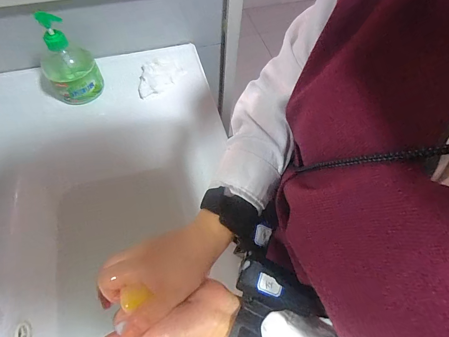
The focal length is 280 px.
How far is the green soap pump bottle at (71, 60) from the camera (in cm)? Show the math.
Edge pixels: (41, 11), (82, 104)
Real size ≈ 17.5 cm
Size in the image = √((82 - 41)² + (104 - 11)²) = 102 px
Depth = focal length · real size / size in the image = 280 · 17.5 / 102 = 48.0 cm
